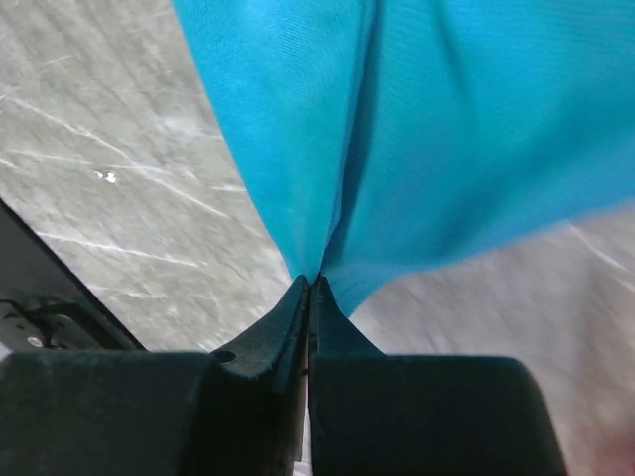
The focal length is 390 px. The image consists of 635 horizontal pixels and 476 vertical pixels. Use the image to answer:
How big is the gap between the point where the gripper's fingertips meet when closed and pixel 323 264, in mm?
15

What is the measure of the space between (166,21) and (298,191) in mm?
70

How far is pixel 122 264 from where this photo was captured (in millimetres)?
208

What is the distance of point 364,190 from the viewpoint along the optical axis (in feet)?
0.467

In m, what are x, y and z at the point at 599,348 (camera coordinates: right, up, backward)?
(0.122, -0.050, -0.172)

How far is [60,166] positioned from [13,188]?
39 millimetres

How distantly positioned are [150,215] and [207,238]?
2.8 cm

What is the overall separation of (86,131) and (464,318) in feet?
0.593

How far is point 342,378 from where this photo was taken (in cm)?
3.2

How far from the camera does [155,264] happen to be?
0.202 m

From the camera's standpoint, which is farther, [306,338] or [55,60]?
[55,60]

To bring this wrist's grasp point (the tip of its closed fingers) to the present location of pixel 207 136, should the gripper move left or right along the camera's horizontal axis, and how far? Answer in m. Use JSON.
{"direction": "left", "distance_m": 0.039}

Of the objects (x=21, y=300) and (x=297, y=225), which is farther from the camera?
(x=21, y=300)

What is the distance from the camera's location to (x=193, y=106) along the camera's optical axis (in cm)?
13.9

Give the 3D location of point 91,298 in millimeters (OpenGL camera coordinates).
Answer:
(-143, -39, -237)

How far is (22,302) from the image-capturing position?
0.254 m

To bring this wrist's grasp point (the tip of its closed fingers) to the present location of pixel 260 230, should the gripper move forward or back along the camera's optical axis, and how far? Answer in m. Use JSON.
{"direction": "forward", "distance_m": 0.021}

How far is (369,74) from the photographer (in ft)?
0.387

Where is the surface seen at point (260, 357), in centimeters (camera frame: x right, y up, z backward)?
(-1.2, -2.3, -7.4)

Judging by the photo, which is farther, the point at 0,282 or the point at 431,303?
the point at 0,282

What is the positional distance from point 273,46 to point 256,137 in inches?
1.26

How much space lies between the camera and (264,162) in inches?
5.71

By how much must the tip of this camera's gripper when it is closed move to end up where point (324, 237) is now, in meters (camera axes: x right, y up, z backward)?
(0.005, 0.018, -0.004)

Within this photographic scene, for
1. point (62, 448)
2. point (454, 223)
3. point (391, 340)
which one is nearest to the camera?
point (62, 448)

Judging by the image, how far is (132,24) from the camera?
0.124 metres

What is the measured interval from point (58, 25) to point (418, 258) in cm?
15.2

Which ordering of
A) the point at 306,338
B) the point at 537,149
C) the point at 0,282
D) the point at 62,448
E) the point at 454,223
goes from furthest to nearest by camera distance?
1. the point at 0,282
2. the point at 454,223
3. the point at 537,149
4. the point at 306,338
5. the point at 62,448
